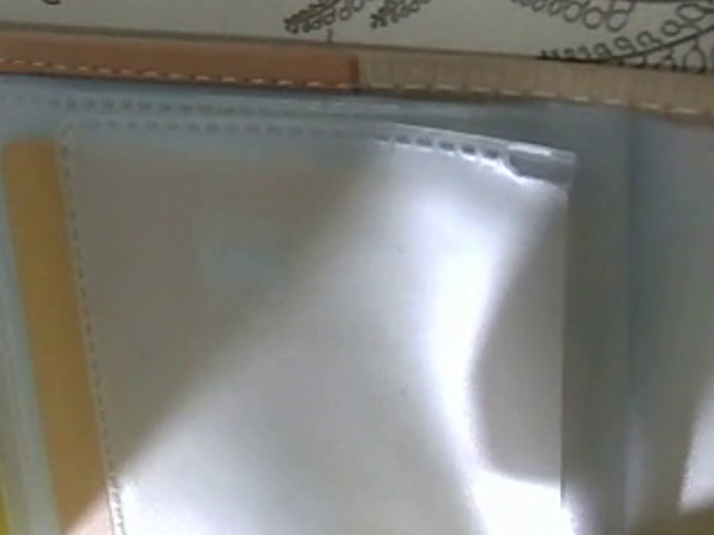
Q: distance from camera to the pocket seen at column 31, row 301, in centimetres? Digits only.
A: 10.8
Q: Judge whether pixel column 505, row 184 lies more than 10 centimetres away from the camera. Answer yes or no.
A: No.
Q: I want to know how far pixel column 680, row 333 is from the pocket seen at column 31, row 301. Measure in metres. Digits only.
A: 0.074
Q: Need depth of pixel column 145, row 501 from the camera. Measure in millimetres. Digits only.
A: 109
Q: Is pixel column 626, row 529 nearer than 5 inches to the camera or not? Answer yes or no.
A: Yes.
